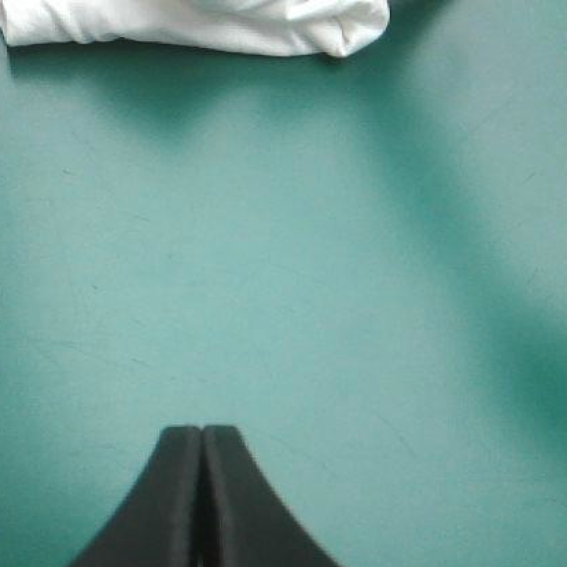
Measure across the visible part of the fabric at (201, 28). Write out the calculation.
Real size: about 21.0 cm
Endpoints: (2, 28), (385, 28)
Size in pixels = 385 - 2 = 383 px
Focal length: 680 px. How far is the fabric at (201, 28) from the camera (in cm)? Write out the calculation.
Depth = focal length * real size / size in pixels = 680 * 21.0 / 383 = 37.3 cm
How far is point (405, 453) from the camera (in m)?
0.331
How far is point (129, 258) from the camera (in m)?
0.340
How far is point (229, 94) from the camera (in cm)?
38.0
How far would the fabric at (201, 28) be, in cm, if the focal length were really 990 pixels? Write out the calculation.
Depth = focal length * real size / size in pixels = 990 * 21.0 / 383 = 54.3 cm
